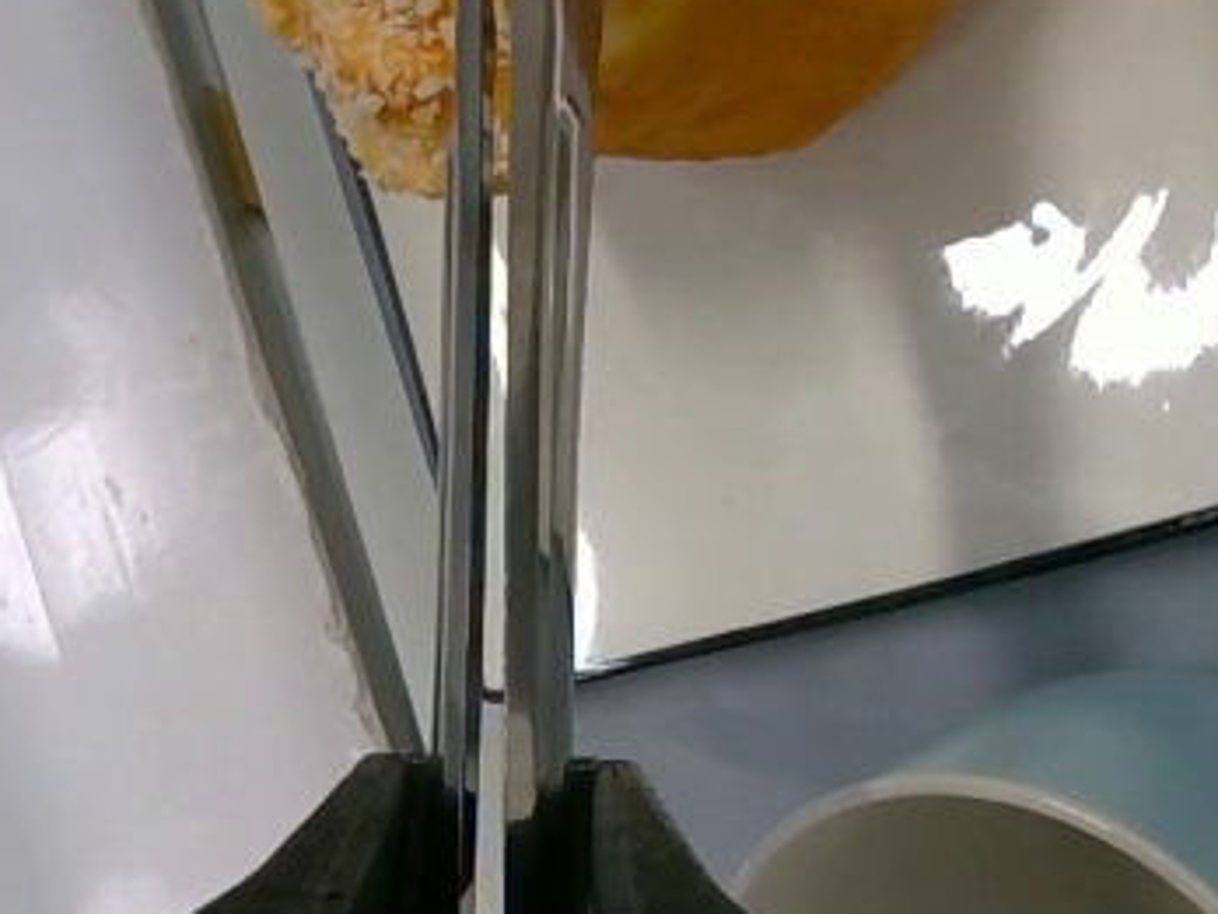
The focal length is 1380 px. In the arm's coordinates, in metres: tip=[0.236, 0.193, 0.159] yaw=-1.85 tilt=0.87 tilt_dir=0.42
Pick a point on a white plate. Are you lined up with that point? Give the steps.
White plate: at (1167, 253)
Spot straight below the gripper: (974, 580)
Error right in the picture ≈ 0.028 m
Error up in the picture ≈ 0.058 m
Picture right, in the arm's axes = (cos(yaw), sin(yaw)) = (cos(-1.85), sin(-1.85)) = (-0.276, -0.961)
Picture up, in the arm's axes = (-sin(yaw), cos(yaw)) = (0.961, -0.276)
Move = error right * picture right + error up * picture up = 0.028 * (-0.276, -0.961) + 0.058 * (0.961, -0.276) = (0.048, -0.043) m
Target = tip + move = (0.236, 0.193) + (0.048, -0.043) = (0.284, 0.150) m
Distance to move = sqrt(0.048^2 + (-0.043)^2) = 0.064 m
Lined up (within 0.02 m)? 0.064 >= 0.02, so no
